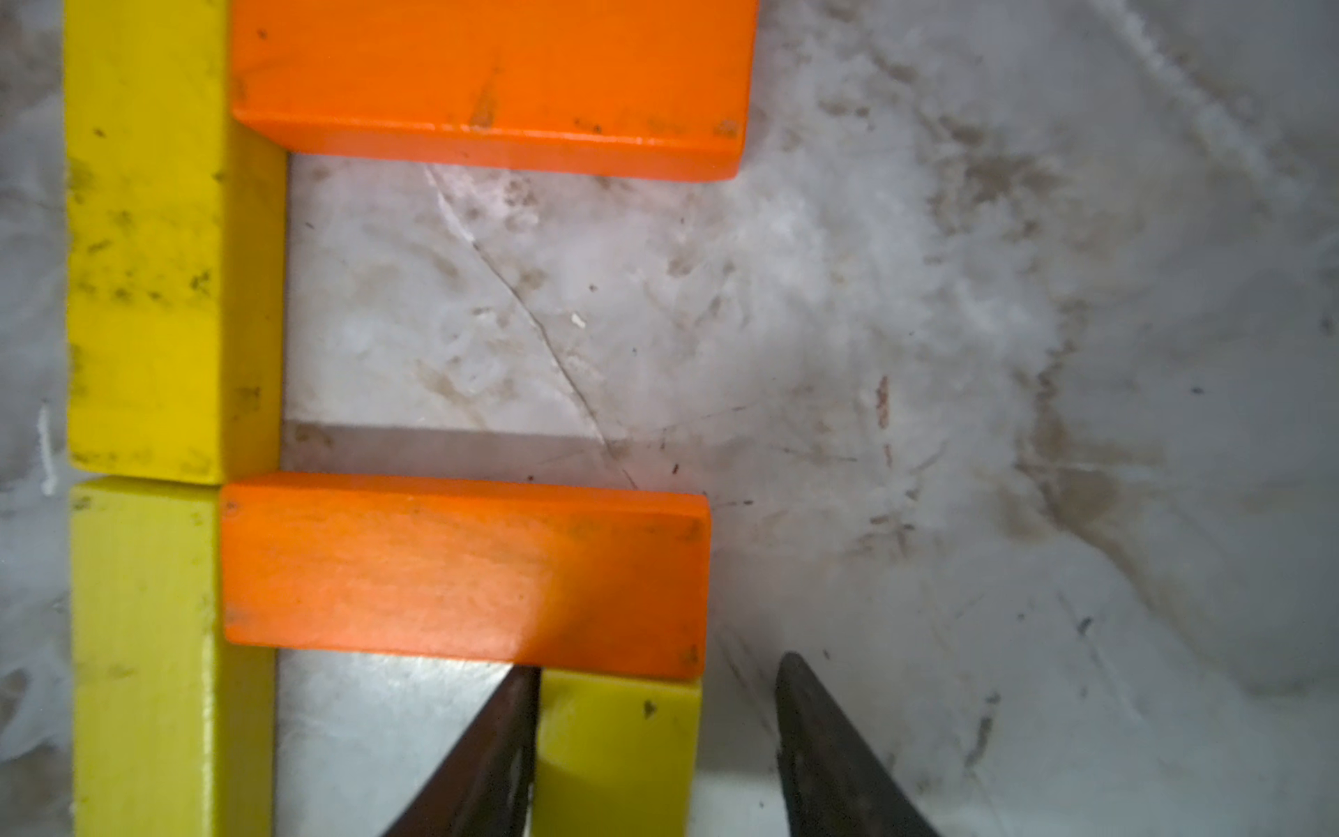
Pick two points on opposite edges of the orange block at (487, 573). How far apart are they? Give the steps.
Physical span: about 8.8 cm
Edges: (221, 557), (707, 588)
Apparent span = sqrt((707 - 221)^2 + (588 - 557)^2) = 487 px
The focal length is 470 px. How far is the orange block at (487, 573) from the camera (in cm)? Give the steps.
Distance from the camera = focal length * physical span / apparent span = 470 * 8.8 / 487 = 8.5 cm
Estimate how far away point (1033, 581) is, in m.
0.09
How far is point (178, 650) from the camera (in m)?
0.09
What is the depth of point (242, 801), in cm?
9.5
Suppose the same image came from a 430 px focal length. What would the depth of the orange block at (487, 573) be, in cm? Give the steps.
Distance from the camera = focal length * physical span / apparent span = 430 * 8.8 / 487 = 7.8 cm
